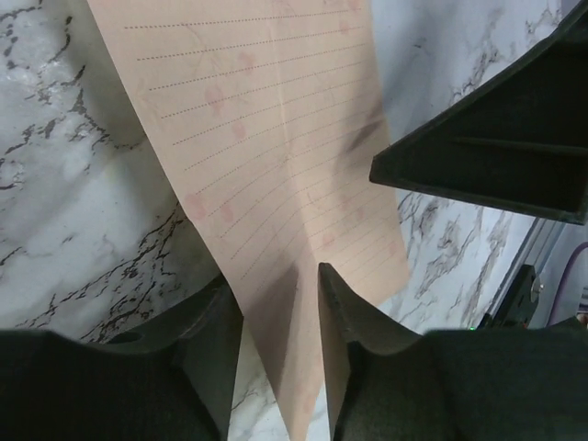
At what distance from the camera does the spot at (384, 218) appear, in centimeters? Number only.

21.5

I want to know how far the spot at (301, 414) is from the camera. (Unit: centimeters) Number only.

19.3

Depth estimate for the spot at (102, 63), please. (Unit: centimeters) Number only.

10.9

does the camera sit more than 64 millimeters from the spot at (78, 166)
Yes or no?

Yes.

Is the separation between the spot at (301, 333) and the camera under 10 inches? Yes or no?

Yes.

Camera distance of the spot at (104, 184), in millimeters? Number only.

115

